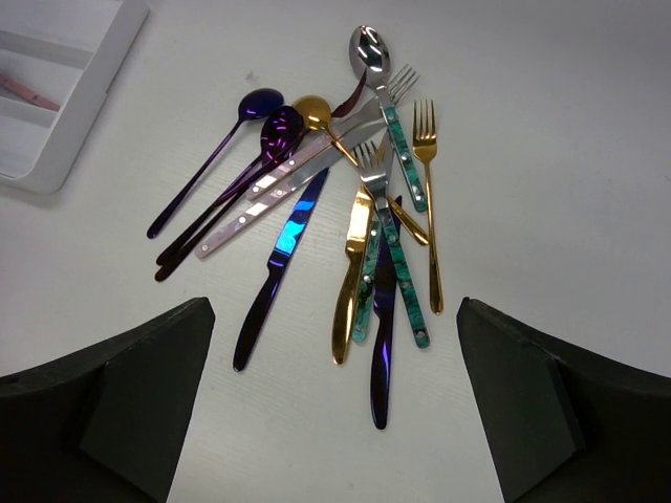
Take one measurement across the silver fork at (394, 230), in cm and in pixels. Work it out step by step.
Actual span ≈ 20.9 cm
Endpoints: (370, 142), (427, 346)
Span in pixels = √((427 − 370)² + (346 − 142)²) = 212 px
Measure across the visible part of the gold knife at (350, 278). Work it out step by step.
Actual span ≈ 16.6 cm
Endpoints: (336, 362), (366, 190)
Span in pixels = √((366 − 336)² + (362 − 190)²) = 175 px
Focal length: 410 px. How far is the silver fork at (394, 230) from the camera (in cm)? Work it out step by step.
Depth = focal length × actual span ÷ span in pixels = 410 × 20.9 ÷ 212 = 40.4 cm
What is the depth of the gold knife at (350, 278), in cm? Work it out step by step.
Depth = focal length × actual span ÷ span in pixels = 410 × 16.6 ÷ 175 = 38.9 cm
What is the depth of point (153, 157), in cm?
44.3
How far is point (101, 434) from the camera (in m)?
0.081
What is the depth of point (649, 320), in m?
0.357
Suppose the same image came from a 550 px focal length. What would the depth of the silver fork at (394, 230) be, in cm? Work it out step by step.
Depth = focal length × actual span ÷ span in pixels = 550 × 20.9 ÷ 212 = 54.2 cm
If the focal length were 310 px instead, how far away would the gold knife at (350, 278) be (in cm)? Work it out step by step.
Depth = focal length × actual span ÷ span in pixels = 310 × 16.6 ÷ 175 = 29.4 cm
